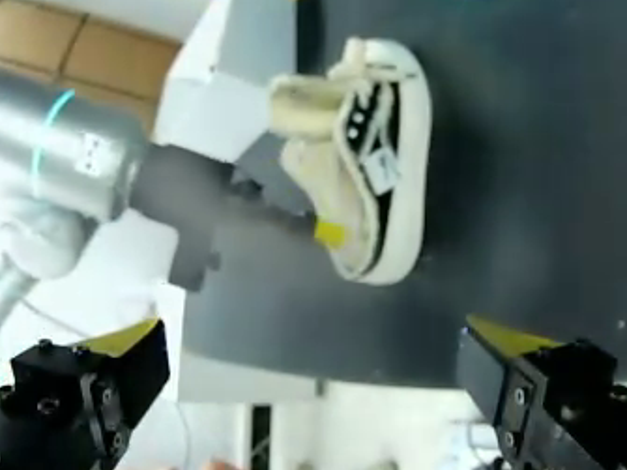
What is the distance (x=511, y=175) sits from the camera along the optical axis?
28.3 centimetres

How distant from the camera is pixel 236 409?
70.66 inches

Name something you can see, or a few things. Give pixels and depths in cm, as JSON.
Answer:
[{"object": "shoe", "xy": [375, 167], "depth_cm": 33.3}]

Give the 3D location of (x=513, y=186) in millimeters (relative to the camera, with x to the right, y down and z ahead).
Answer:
(156, -34, 280)

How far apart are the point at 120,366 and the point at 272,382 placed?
58.17 inches

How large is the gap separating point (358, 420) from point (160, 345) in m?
1.439

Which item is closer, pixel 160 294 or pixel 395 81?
pixel 395 81

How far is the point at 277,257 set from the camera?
21.76 inches

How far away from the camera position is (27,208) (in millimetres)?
283

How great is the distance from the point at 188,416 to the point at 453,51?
1810mm

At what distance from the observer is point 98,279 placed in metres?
1.457

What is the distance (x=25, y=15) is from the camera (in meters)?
1.263

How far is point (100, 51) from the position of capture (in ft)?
4.790

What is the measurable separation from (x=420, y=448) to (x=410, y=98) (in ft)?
3.754

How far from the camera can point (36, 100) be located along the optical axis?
24.9 cm

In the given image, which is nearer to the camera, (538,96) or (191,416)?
(538,96)

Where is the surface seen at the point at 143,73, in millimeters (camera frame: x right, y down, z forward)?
(-771, -703, 1560)

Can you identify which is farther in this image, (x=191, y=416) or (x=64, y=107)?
(x=191, y=416)
